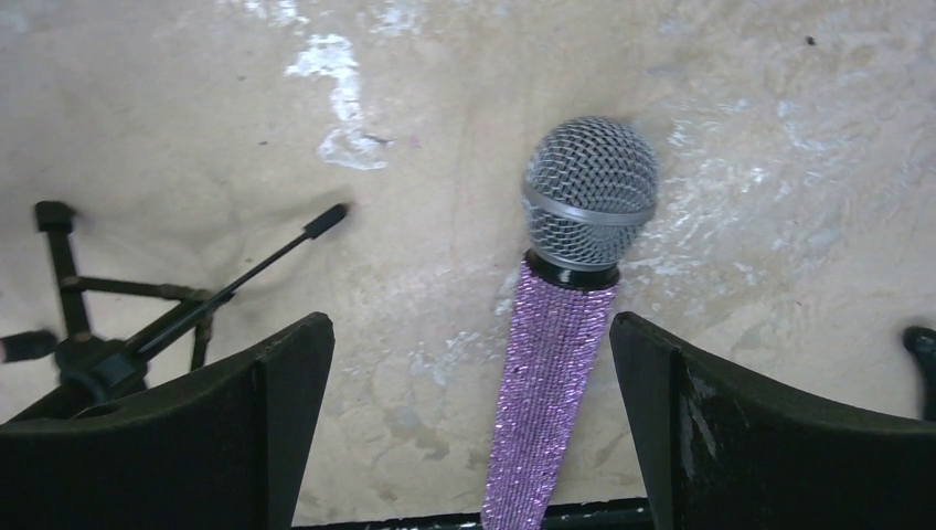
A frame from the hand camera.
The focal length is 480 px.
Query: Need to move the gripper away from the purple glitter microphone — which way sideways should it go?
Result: Left.
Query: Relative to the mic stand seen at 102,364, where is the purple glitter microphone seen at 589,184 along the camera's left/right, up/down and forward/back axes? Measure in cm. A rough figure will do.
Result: 19 cm right, 7 cm up, 4 cm back.
